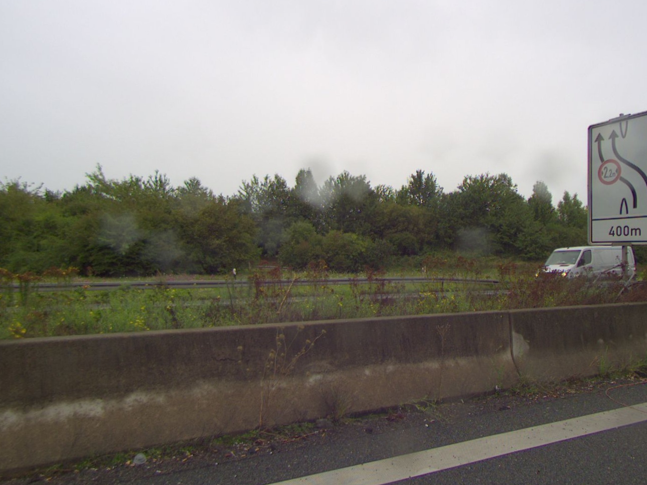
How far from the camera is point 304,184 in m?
67.3

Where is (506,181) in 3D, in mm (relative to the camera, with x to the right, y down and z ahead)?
(24955, -7912, 66356)

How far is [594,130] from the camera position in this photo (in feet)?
27.6

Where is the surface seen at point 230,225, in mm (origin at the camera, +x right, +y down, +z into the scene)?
(-6986, -1252, 37331)

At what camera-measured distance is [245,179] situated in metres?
66.6

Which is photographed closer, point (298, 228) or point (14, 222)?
point (14, 222)

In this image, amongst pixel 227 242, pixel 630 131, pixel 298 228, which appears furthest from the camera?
pixel 298 228

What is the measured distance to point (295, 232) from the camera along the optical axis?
42452 mm

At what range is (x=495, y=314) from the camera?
531 cm

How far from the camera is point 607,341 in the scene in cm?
602

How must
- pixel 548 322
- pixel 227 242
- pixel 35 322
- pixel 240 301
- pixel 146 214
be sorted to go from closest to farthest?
pixel 35 322 → pixel 240 301 → pixel 548 322 → pixel 146 214 → pixel 227 242

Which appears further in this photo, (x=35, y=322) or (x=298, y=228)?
(x=298, y=228)

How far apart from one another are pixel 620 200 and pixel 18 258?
3599cm

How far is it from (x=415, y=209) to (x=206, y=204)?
1369 inches

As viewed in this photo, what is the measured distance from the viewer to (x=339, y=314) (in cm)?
489

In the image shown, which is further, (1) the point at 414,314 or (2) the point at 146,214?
(2) the point at 146,214

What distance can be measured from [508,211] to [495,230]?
375 centimetres

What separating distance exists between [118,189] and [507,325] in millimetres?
35235

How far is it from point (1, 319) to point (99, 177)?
114 ft

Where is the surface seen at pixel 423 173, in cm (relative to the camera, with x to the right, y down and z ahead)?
(1466, -972, 7209)

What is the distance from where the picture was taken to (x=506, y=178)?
66.7 m

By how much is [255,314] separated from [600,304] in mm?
4372

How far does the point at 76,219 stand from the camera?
3255 cm
